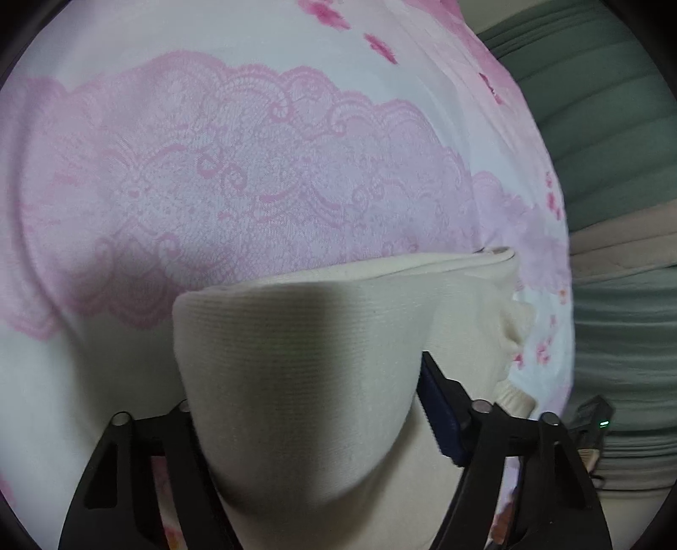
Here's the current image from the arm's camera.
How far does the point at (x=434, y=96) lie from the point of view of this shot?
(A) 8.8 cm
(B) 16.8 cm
(B) 16.8 cm
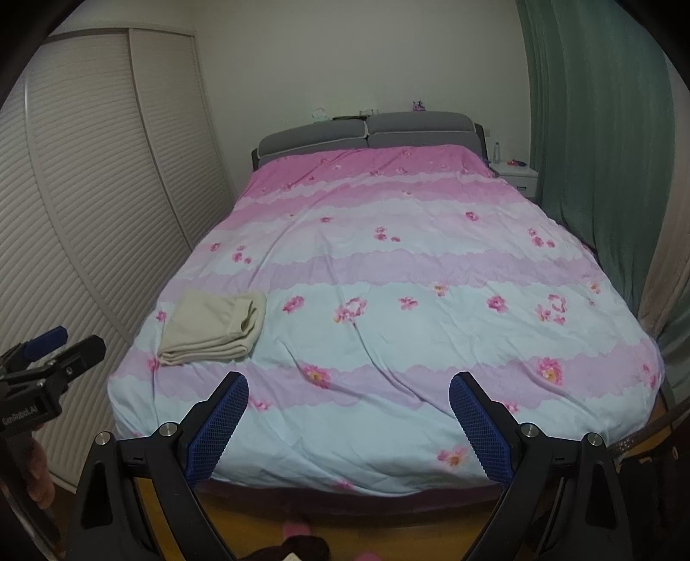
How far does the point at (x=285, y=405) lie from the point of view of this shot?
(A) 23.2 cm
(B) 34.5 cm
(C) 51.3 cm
(C) 51.3 cm
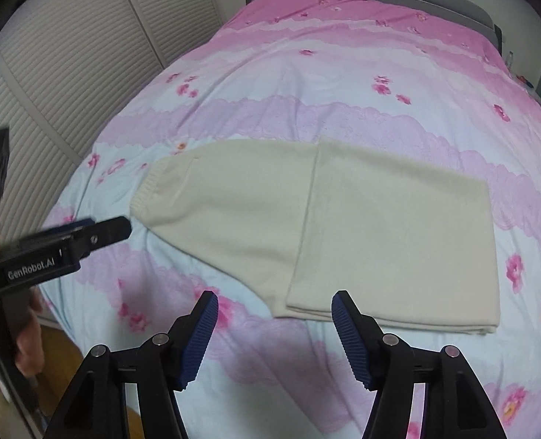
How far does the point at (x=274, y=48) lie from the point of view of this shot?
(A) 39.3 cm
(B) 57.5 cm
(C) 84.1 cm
(B) 57.5 cm
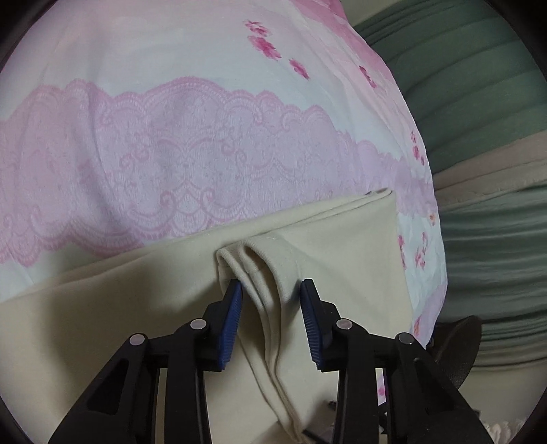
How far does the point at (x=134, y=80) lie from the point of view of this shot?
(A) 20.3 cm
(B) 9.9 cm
(B) 9.9 cm
